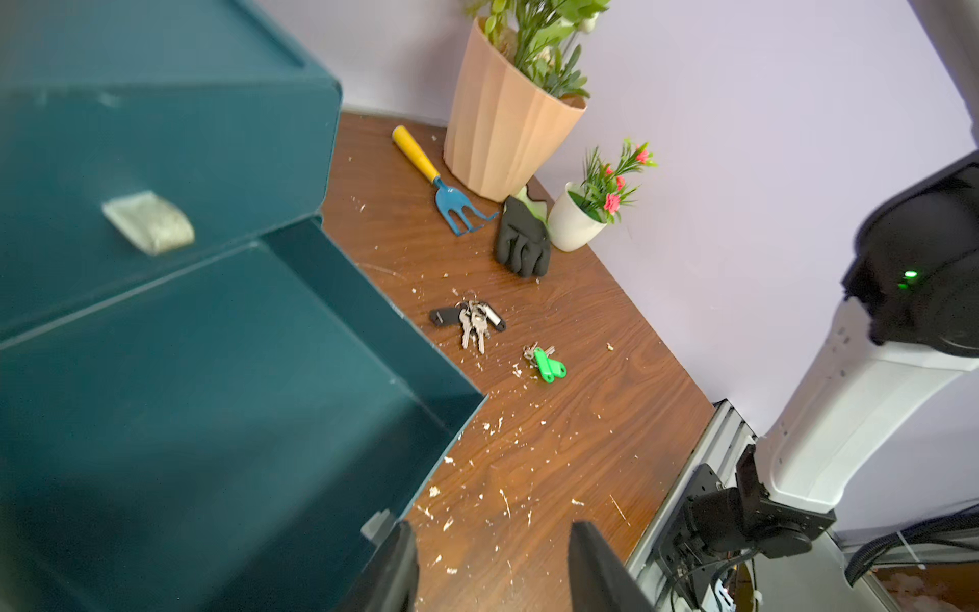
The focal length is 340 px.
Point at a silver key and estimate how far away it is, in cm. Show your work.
Position in the image: (464, 313)
Edges: (464, 308), (468, 345)
Size in pixels = √((468 − 464)² + (345 − 308)²) = 37 px
Real size ≈ 4.6 cm
Distance from the camera = focal length × real size ÷ size in pixels = 340 × 4.6 ÷ 37 = 42.3 cm
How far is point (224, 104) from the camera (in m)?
0.123
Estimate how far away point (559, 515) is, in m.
0.361
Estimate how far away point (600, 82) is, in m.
0.631
